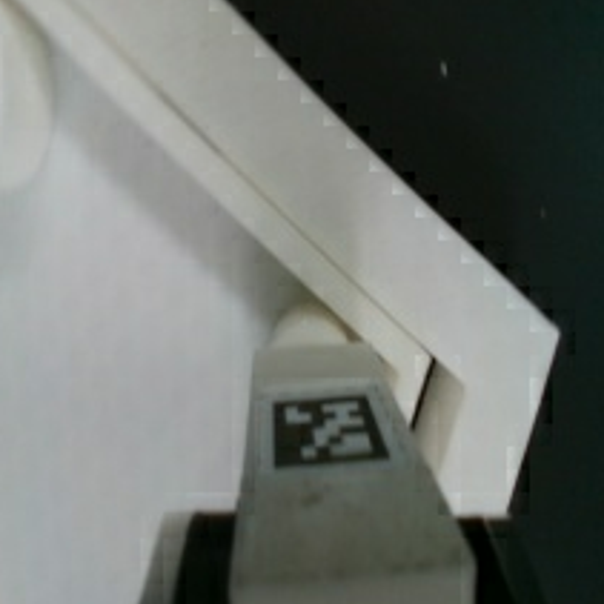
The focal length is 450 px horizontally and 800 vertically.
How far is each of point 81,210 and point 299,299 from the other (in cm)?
7.4

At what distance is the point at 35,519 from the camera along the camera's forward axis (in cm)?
15.7

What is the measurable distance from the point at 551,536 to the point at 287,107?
0.124 metres

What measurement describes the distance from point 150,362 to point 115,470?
0.025 meters

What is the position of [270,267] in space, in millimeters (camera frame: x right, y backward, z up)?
(-11, -151, 6)

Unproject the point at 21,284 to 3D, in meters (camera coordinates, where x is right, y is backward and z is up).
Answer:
(-0.094, -0.152, 0.003)

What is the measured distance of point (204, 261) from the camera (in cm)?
15.1

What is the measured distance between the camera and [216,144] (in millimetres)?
124

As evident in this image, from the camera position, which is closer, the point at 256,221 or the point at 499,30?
the point at 256,221

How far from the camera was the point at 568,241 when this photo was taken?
0.503ft

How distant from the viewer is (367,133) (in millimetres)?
152

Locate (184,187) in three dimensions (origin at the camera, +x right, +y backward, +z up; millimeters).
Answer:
(-39, -150, 21)

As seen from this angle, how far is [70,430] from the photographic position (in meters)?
0.155

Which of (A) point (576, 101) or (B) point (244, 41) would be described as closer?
(B) point (244, 41)

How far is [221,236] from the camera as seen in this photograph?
15.1 centimetres

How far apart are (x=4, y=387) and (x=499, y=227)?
0.560 feet

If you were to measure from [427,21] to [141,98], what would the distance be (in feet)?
0.302

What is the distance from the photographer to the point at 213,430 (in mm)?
154

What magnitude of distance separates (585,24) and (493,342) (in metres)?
0.076

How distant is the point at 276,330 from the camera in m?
0.149

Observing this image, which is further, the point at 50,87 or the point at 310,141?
the point at 50,87
